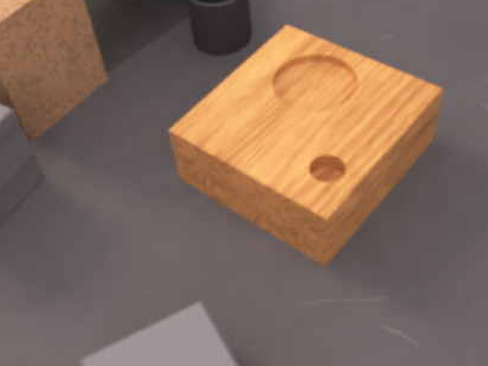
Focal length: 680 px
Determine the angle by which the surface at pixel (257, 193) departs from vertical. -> 0 degrees
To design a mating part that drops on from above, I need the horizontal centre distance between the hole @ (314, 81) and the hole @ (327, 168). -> 4.7cm
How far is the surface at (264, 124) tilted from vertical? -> 90 degrees
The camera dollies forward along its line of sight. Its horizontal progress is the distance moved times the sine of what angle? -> 40 degrees
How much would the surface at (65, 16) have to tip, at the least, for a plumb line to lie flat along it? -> 0 degrees
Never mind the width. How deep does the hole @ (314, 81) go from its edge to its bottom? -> 0.4cm
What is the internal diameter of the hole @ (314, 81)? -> 3.5cm
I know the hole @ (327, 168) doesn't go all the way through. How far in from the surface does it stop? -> 0.7cm
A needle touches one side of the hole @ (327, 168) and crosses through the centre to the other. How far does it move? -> 1.3cm
